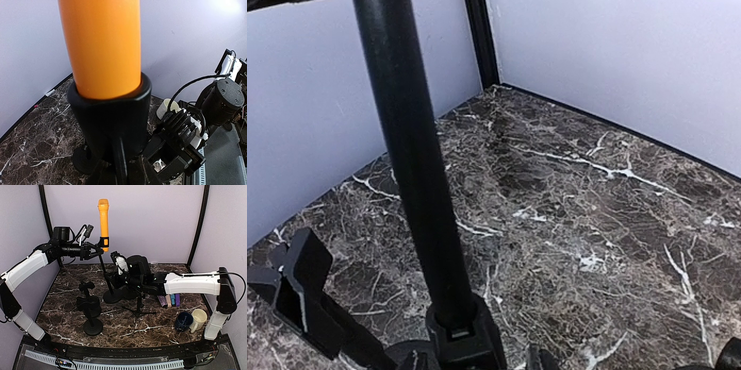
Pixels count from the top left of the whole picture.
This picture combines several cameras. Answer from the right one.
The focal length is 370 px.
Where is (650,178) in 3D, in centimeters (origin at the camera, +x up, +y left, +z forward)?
(0.8, -21.9, 48.0)

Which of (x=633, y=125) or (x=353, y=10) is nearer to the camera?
(x=353, y=10)

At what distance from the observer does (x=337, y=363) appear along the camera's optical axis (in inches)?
13.50

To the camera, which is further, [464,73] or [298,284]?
[464,73]

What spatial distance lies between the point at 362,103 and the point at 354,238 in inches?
9.75

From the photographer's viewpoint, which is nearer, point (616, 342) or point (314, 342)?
point (314, 342)

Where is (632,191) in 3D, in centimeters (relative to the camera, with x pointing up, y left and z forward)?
(-0.8, -18.6, 47.0)

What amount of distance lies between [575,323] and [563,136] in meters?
0.32

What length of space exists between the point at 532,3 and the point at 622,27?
17.8cm

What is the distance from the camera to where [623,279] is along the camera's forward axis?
1.240ft

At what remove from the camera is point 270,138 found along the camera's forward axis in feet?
1.62

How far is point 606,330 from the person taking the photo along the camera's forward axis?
0.34m

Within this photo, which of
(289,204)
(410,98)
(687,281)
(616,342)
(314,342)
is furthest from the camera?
(289,204)

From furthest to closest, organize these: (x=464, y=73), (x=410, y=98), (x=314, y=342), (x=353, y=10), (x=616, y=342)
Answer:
(x=464, y=73)
(x=353, y=10)
(x=616, y=342)
(x=314, y=342)
(x=410, y=98)

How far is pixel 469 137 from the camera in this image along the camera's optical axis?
61.1 cm

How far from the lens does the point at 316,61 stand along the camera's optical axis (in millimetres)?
502

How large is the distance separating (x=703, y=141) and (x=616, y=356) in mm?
358

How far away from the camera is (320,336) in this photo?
5.40 inches

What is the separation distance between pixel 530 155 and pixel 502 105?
0.16 m

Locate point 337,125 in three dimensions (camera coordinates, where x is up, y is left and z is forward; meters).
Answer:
(0.100, 0.264, 0.574)

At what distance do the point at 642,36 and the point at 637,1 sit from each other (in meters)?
0.05

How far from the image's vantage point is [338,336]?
15.1cm

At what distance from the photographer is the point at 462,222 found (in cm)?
47.4
